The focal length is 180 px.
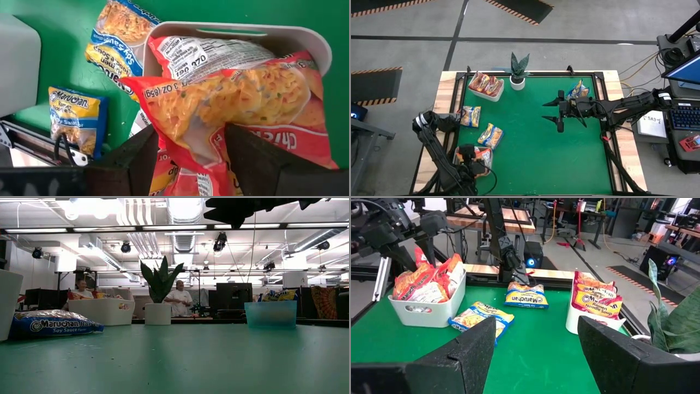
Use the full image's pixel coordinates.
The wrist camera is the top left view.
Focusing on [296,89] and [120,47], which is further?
[120,47]

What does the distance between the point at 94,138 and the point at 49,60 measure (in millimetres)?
188

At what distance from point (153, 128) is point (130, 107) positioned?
0.206 m

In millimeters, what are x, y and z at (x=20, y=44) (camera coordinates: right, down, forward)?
(-282, -101, 317)

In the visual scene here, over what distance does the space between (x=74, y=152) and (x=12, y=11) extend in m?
0.321

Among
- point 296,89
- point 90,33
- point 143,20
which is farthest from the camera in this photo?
point 90,33

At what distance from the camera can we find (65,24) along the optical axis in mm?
313

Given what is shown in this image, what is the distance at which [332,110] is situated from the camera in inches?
7.30

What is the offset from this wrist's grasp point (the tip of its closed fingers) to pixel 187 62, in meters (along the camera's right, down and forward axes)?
(-0.002, -0.046, 0.018)

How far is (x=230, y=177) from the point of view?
0.101m

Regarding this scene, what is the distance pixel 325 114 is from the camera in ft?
0.621

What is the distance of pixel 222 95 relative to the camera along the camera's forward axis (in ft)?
0.331

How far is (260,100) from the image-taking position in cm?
10.0

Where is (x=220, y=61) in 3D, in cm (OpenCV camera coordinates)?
(3.0, -2.6, 12.0)

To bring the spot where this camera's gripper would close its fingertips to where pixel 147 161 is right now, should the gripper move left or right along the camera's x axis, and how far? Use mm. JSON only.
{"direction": "left", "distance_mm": 23}

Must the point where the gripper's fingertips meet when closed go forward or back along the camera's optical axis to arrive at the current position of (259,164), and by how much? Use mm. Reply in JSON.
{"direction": "back", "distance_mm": 41}

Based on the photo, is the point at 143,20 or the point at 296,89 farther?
the point at 143,20

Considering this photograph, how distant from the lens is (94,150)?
12.59 inches

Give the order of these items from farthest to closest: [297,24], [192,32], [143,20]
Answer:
[143,20] → [297,24] → [192,32]

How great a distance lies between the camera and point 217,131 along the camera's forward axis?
0.106 meters

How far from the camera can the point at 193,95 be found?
0.101 meters

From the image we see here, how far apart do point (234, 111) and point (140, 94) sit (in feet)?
0.185

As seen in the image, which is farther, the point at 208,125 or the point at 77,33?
the point at 77,33

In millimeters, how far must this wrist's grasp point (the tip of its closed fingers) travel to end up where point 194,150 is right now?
13

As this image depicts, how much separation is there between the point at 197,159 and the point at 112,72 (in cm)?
19.6

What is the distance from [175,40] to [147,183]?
10.5cm

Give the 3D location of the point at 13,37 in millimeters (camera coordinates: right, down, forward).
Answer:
(-283, -109, 305)
